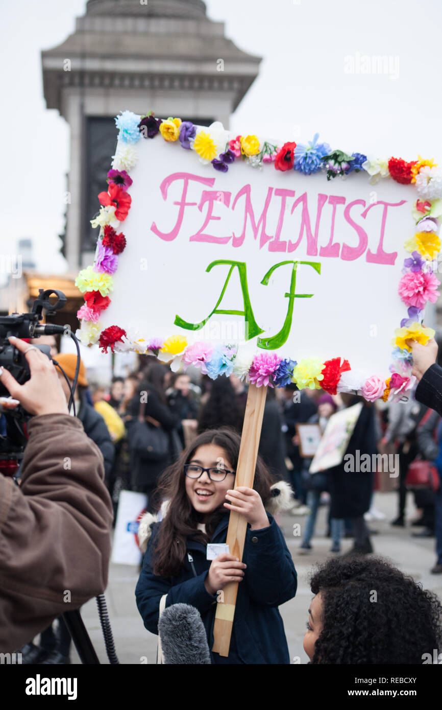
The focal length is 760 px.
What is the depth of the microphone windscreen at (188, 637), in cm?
188.0
